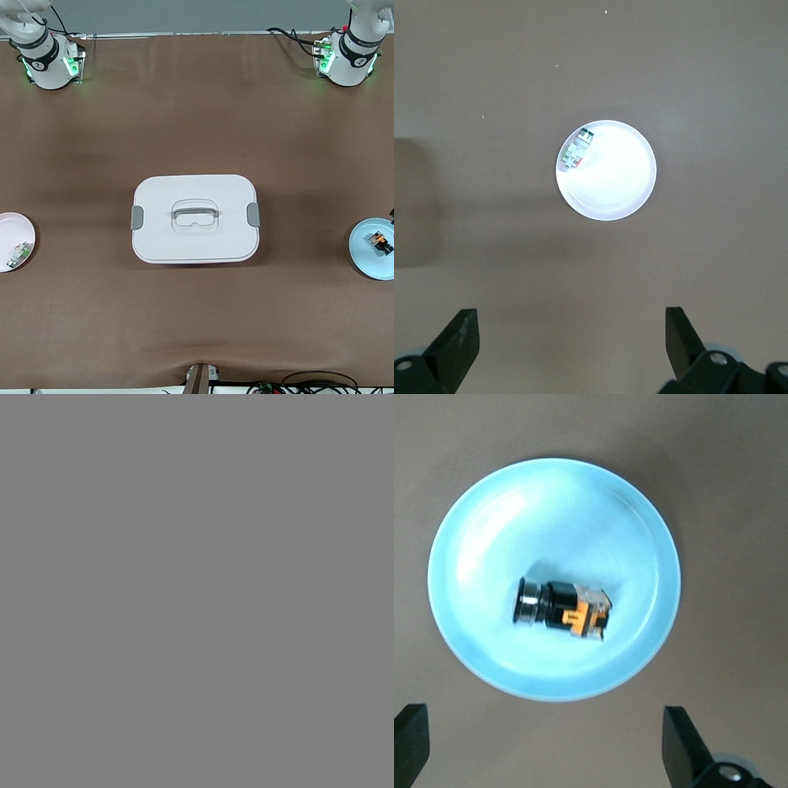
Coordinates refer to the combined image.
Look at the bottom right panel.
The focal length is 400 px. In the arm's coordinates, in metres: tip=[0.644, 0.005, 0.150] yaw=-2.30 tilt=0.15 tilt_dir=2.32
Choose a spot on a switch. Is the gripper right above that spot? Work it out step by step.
Switch: pixel (562, 609)
Going straight down, the gripper lands at: (557, 626)
Gap right in the image ≈ 0.004 m
Gap up in the image ≈ 0.013 m
Image right, in the arm's axes = (cos(yaw), sin(yaw)) = (cos(-2.30), sin(-2.30)) = (-0.666, -0.746)
Image up, in the arm's axes = (-sin(yaw), cos(yaw)) = (0.746, -0.666)
Move = gap right × image right + gap up × image up = 0.004 × (-0.666, -0.746) + 0.013 × (0.746, -0.666) = (0.007, -0.012) m
New position = tip + move = (0.644, 0.005) + (0.007, -0.012) = (0.651, -0.007) m
Distance to move = √(0.007² + (-0.012)²) = 0.014 m
Lined up (within 0.02 m)? 0.014 < 0.02, so yes
